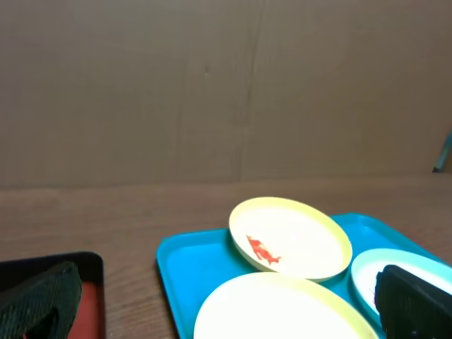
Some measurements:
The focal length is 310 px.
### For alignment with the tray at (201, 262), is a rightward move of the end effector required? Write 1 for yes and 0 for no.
0

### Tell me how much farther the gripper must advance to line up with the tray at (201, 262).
25.0 cm.

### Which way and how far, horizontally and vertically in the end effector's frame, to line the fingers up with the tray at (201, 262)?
Left 3.6 cm, down 22.5 cm.

